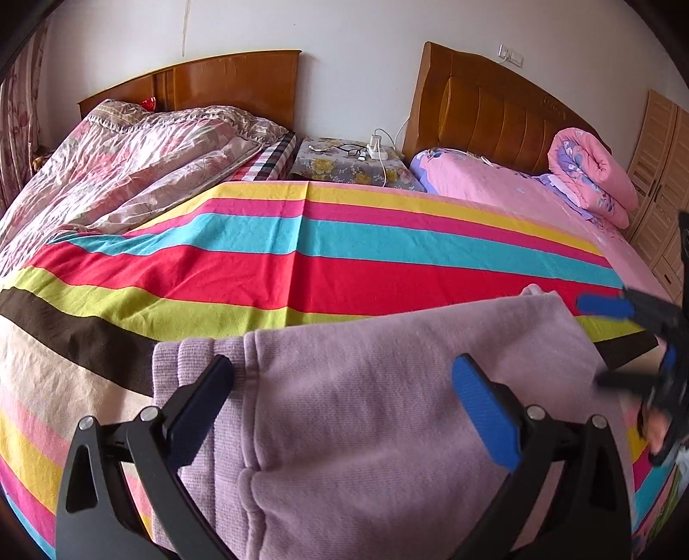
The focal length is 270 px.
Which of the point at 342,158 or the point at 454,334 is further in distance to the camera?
the point at 342,158

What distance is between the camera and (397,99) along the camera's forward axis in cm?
115.2

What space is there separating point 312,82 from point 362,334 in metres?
1.42

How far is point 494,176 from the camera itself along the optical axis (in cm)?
94.9

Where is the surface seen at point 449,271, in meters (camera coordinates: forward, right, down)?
(0.268, 0.112, -0.013)

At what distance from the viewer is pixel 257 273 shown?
22.9cm

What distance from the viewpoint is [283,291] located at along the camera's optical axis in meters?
0.22

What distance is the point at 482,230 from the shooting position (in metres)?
0.34

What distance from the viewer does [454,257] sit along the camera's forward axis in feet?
0.94

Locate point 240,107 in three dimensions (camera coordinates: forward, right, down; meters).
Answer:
(1.086, -0.536, -0.917)

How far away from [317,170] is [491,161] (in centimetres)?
97.9

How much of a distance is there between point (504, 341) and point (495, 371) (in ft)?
0.09

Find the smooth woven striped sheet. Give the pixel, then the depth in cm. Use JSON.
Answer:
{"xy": [301, 267], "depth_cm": 24.2}

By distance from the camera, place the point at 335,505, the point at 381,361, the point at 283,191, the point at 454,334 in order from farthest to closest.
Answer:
the point at 283,191
the point at 454,334
the point at 381,361
the point at 335,505

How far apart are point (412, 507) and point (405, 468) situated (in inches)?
0.71

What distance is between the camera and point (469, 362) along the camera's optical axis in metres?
0.10

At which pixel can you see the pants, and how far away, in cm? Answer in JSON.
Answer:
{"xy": [387, 409], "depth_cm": 10.7}

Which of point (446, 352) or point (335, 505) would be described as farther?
point (446, 352)

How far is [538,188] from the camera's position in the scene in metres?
1.03
